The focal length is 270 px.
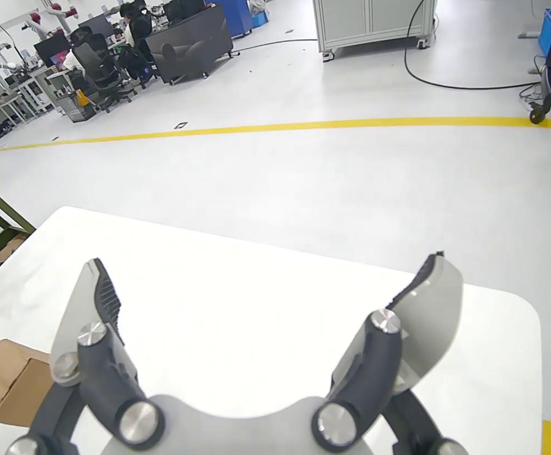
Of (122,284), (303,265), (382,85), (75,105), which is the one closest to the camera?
(303,265)

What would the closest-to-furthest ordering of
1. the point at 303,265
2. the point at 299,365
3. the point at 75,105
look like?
the point at 299,365, the point at 303,265, the point at 75,105

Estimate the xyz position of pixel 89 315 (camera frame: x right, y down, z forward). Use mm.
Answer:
(-66, 31, 84)

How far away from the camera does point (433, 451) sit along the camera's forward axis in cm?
6.5

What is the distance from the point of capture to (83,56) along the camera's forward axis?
2.666 metres

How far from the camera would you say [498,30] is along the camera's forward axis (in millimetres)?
2335

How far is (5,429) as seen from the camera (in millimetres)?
300

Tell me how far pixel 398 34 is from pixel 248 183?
2.056 metres

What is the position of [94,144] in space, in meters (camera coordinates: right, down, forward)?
(-1.785, -0.814, 2.428)

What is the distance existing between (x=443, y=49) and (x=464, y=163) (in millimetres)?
1611

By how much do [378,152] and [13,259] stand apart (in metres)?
1.603

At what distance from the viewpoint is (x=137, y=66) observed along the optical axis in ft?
10.375

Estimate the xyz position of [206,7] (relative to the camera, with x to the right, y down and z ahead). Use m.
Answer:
(-0.779, -2.472, 2.905)

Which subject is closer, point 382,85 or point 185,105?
point 382,85

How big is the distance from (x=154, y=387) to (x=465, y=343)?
0.360 metres

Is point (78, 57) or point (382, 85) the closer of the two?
point (382, 85)

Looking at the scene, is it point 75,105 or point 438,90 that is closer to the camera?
point 438,90

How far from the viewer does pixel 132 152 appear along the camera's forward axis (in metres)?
2.126

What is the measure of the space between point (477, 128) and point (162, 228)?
5.581 feet

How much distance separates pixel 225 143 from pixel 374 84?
1.232 m

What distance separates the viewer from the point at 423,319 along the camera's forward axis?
83 millimetres

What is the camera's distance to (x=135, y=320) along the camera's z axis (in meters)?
0.380

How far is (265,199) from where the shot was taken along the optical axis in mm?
1413
